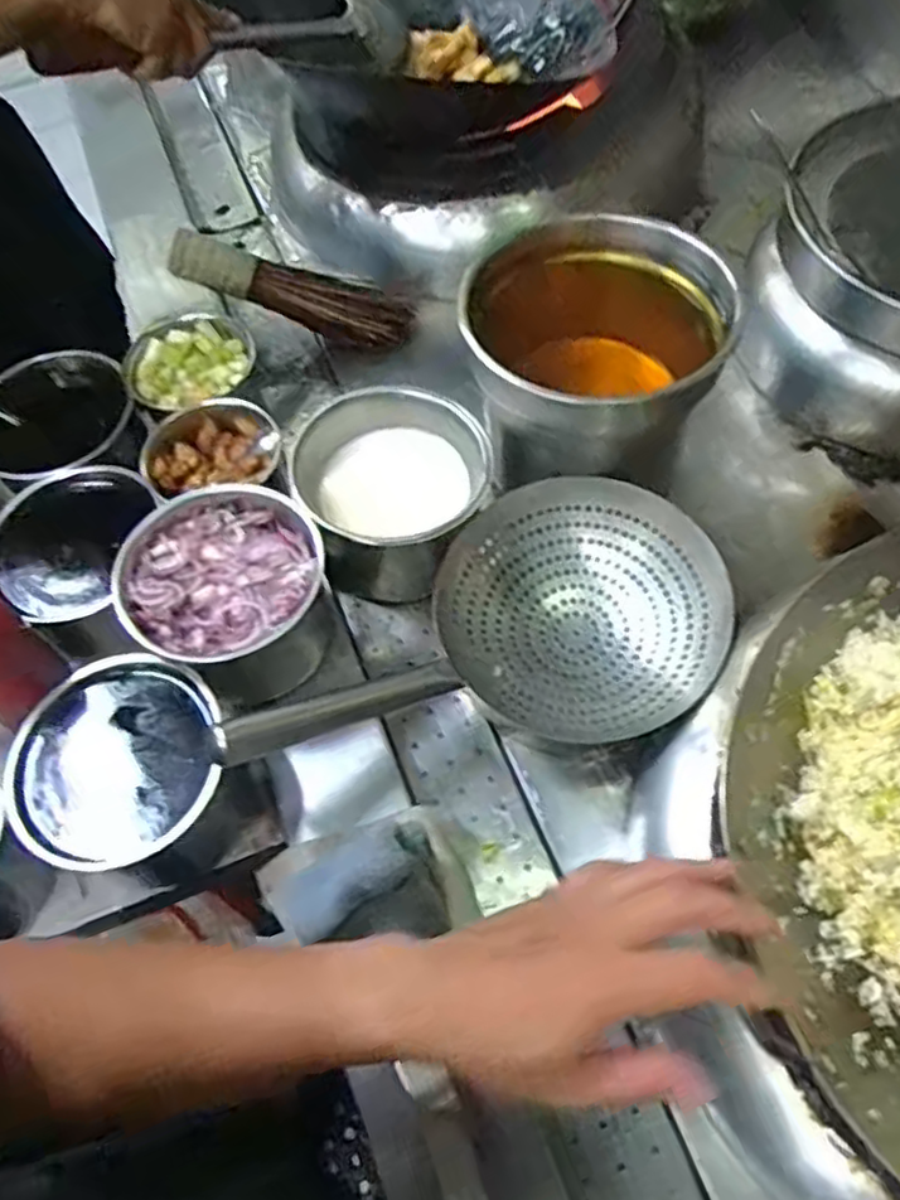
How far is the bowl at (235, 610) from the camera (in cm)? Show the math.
Edges: (233, 485), (235, 705)
True size across the view ≈ 18.6 cm
Apparent size = √((235 - 233)² + (705 - 485)²) = 220 px
Focal length ≈ 830 px
Distance from the camera = focal length × true size / apparent size = 830 × 18.6 / 220 = 70.2 cm
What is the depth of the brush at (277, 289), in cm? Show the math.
Edges: (168, 256), (410, 332)
True size across the view ≈ 29.3 cm
Apparent size = √((410 - 168)² + (332 - 256)²) = 254 px
Distance from the camera = focal length × true size / apparent size = 830 × 29.3 / 254 = 95.7 cm
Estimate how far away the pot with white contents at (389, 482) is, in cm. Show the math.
Edges: (389, 386), (389, 604)
True size across the view ≈ 20.8 cm
Apparent size = 604 - 386 = 218 px
Distance from the camera = focal length × true size / apparent size = 830 × 20.8 / 218 = 79.2 cm
